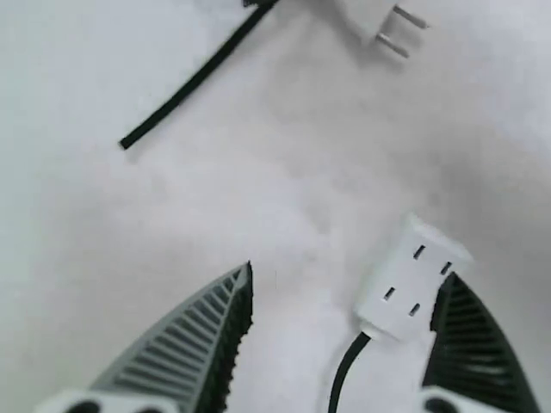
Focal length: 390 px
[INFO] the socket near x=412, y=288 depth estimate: 167 millimetres
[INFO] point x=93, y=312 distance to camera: 201 millimetres
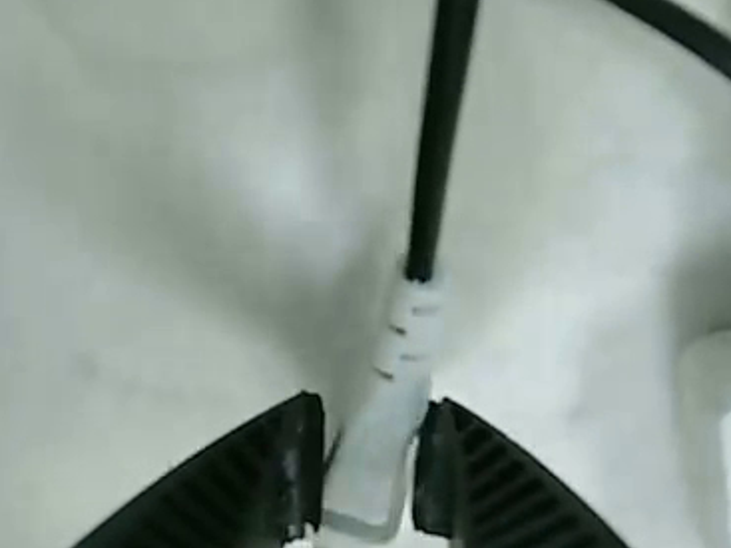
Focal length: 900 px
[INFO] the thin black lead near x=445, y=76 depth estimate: 97 millimetres
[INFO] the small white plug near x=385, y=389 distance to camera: 122 millimetres
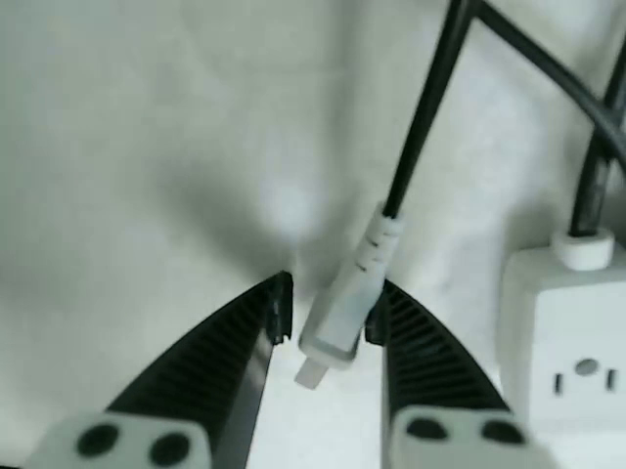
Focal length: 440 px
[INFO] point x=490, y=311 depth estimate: 120 millimetres
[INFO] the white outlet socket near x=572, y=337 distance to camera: 101 millimetres
